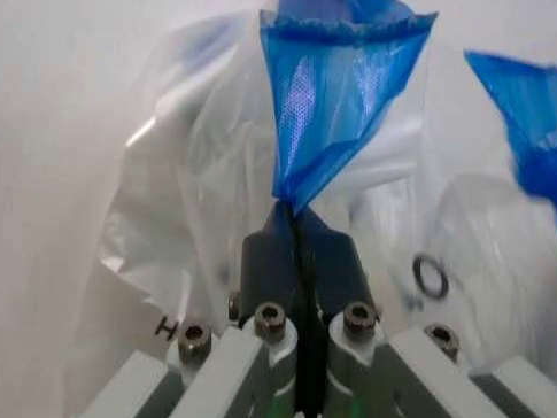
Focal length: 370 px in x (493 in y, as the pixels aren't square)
Please compute the straight-line distance between the point at (198, 56) and the point at (551, 45). (in m)
0.403 m
How much further from the camera does the point at (551, 45) appear to be than the point at (16, 124) (m)?
0.158 m
What's the distance from my viewpoint to the point at (113, 124) (m)?
0.310 m
